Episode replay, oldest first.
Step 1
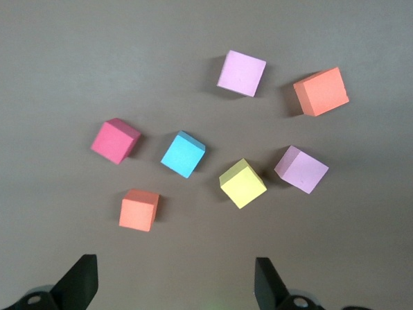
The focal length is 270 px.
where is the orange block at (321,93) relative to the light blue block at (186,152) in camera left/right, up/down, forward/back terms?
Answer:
right: 228 mm / up: 97 mm / back: 41 mm
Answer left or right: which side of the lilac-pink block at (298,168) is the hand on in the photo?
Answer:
left
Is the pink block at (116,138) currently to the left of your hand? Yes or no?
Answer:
yes
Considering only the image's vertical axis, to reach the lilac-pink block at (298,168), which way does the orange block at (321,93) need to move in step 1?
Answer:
down
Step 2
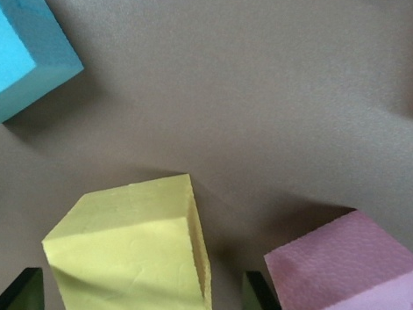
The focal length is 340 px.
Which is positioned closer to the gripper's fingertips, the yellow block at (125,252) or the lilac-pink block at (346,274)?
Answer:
the yellow block
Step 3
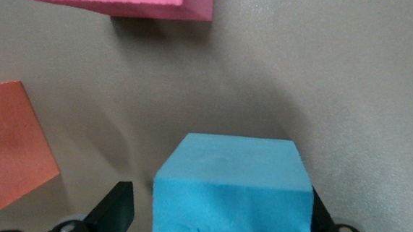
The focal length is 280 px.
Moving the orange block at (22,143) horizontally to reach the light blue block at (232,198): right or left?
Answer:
right
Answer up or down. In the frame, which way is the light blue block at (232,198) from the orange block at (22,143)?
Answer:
down
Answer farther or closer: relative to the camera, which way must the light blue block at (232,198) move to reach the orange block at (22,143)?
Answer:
farther
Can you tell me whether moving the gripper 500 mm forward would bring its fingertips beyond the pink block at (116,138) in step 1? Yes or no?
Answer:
yes
